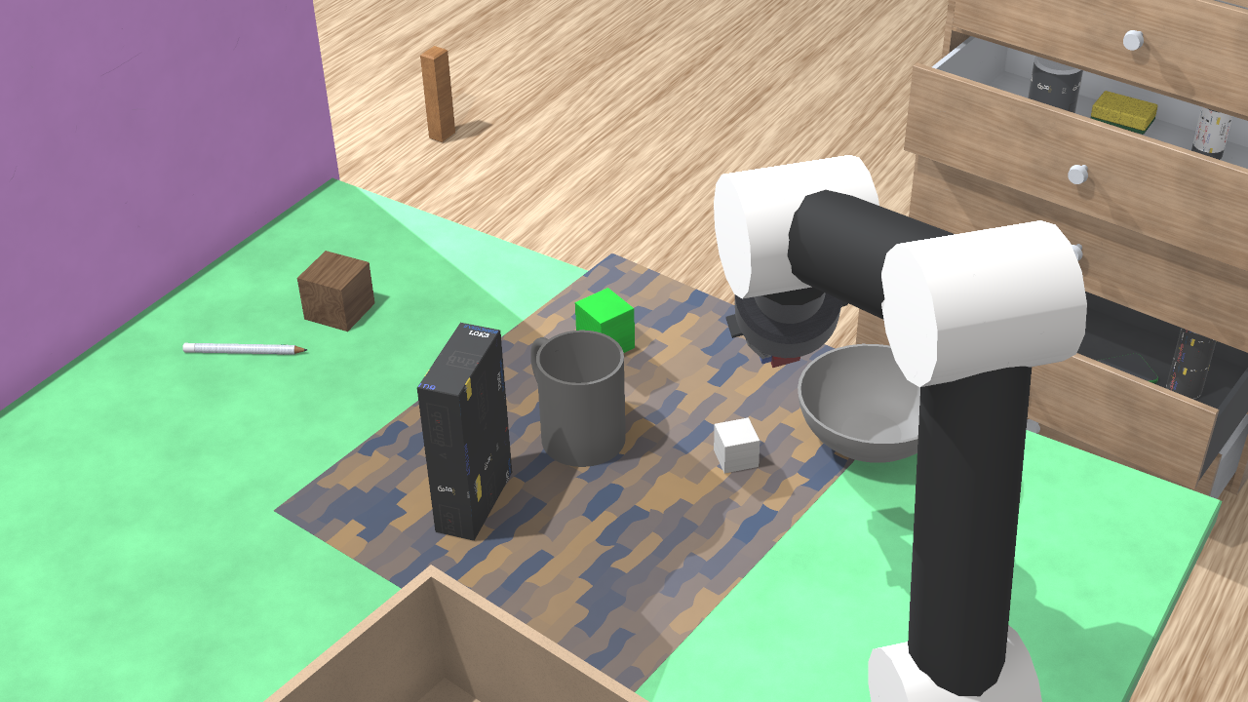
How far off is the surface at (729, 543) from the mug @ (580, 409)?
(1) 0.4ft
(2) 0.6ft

(2) 0.6ft

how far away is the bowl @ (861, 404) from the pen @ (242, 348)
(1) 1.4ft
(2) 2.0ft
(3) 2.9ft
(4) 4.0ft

(2) 2.0ft

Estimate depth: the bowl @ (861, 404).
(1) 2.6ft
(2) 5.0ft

(2) 5.0ft

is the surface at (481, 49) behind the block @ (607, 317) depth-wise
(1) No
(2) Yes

(2) Yes

